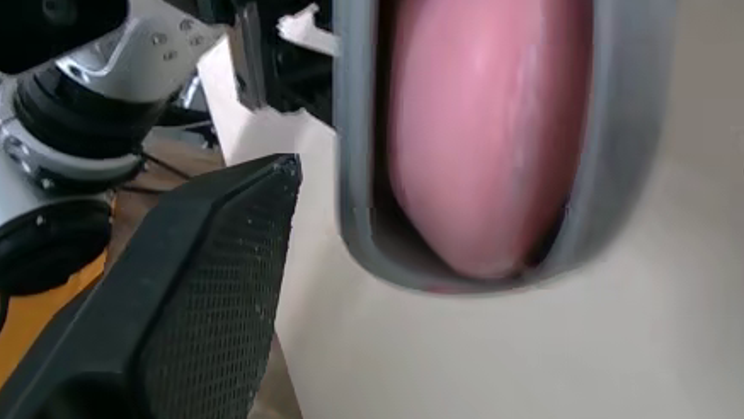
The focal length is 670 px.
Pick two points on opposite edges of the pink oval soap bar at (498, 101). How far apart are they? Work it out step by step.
Physical size ≈ 2.5 cm
Opposite edges: (390, 92), (584, 109)
Apparent size = √((584 - 390)² + (109 - 92)²) = 195 px
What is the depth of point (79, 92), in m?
0.28
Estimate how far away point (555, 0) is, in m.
0.07
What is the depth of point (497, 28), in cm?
7.3
